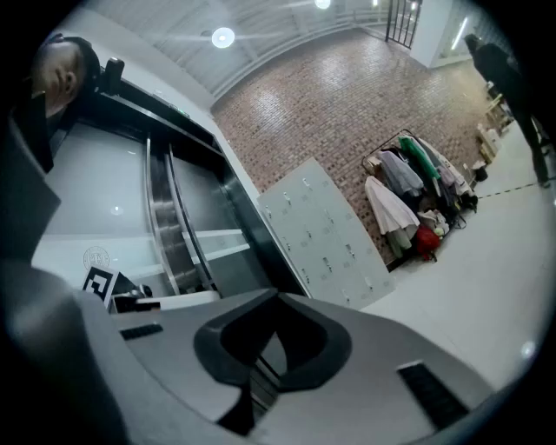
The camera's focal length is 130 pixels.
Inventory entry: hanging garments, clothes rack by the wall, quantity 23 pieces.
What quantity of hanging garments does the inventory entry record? The inventory entry records a quantity of 23 pieces.
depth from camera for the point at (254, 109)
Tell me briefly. About 2.30 m.
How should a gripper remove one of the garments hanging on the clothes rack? The gripper should grasp the garment's hanger, if it has one, and lift it clear of the rail without dragging on the neighbouring clothes.
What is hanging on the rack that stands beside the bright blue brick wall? Clothes are hanging on the rack, but the brick-patterned wall is brownish rather than bright blue.
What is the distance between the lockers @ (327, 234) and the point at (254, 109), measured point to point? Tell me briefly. 2.87 m
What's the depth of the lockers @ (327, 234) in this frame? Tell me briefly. Roughly 1.40 m.
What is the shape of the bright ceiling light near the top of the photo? The bright ceiling light is round.
